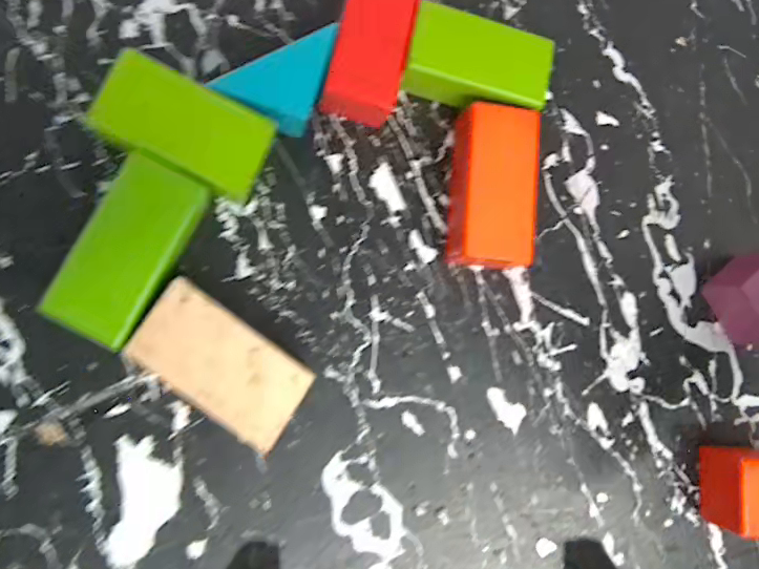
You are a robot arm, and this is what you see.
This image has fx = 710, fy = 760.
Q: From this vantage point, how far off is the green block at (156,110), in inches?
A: That's 9.9 in.
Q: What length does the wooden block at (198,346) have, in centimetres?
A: 5.8 cm end to end.
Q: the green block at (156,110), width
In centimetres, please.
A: Best guess: 2.9 cm.
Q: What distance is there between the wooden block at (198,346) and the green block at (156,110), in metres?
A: Estimated: 0.079 m.
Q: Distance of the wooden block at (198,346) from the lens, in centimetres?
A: Depth: 24.1 cm.
